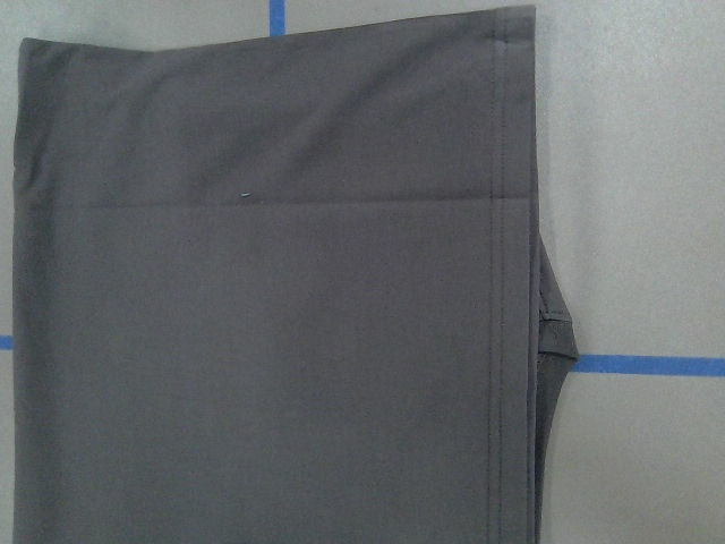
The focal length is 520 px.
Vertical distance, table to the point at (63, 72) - 0.000 m
